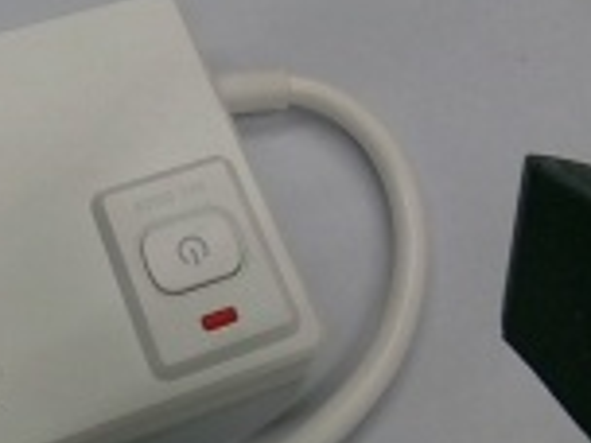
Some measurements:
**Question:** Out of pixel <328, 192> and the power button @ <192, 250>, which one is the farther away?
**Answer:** Pixel <328, 192>

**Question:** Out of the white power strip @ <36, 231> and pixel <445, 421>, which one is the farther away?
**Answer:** Pixel <445, 421>

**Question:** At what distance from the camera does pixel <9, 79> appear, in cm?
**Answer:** Roughly 16.7 centimetres

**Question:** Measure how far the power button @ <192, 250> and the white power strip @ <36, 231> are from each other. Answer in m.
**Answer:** Roughly 0.030 metres

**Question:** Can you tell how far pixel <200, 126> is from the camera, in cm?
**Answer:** Roughly 17.1 centimetres

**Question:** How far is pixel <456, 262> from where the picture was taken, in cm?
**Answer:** Roughly 19.5 centimetres

